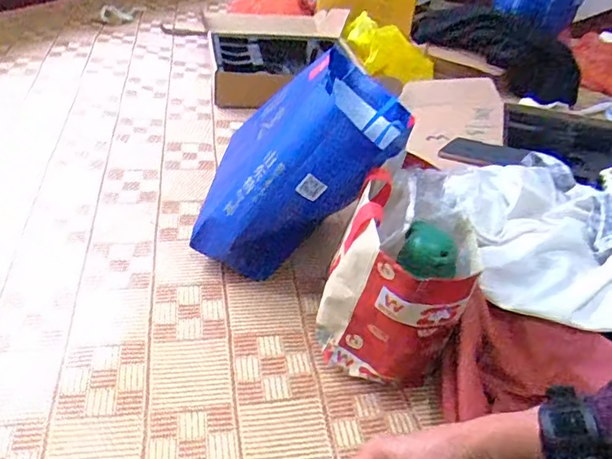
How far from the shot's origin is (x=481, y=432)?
1.368 feet

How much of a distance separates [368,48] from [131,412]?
98.8 centimetres

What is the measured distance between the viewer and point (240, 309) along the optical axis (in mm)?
759

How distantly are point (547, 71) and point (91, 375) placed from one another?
123.9 cm

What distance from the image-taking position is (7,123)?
3.550ft

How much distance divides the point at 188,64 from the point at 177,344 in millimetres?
931

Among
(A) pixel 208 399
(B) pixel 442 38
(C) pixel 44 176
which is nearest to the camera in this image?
(A) pixel 208 399

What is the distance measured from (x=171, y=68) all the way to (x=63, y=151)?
0.46 m

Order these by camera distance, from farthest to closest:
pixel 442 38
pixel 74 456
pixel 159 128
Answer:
pixel 442 38
pixel 159 128
pixel 74 456

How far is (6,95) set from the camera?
1.17 m

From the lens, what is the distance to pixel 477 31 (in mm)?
1420

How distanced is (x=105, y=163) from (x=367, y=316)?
627 mm

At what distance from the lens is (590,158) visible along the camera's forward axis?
1.13 metres

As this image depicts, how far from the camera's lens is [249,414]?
0.64 m

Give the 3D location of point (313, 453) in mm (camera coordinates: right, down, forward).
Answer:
(8, 253, 606)

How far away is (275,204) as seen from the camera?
2.367 ft

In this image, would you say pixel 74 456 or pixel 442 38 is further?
pixel 442 38

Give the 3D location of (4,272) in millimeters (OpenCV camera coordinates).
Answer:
(-436, 62, 751)

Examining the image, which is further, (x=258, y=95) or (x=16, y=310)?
(x=258, y=95)

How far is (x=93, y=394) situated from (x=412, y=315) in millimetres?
384

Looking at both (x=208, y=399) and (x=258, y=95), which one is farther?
(x=258, y=95)

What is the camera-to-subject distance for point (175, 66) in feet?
4.53

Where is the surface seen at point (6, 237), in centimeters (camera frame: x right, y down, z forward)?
(-46.8, 1.2, 81.3)
